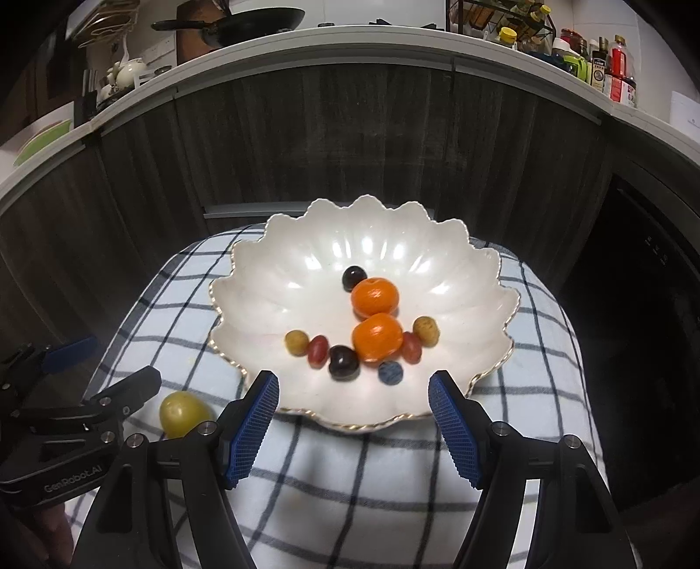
Is the camera closer to the blueberry located at [390, 373] than to pixel [289, 503]?
Answer: Nope
Point to a white scalloped bowl, then give the depth in centimeters.
Answer: [306, 280], 32 centimeters
Where in the image can you see a yellow-green fruit?
Answer: [182, 409]
